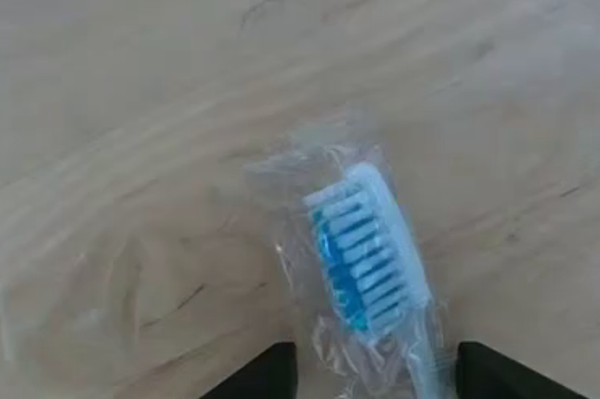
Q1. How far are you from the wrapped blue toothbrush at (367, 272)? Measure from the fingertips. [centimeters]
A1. It's 2.5 centimeters.

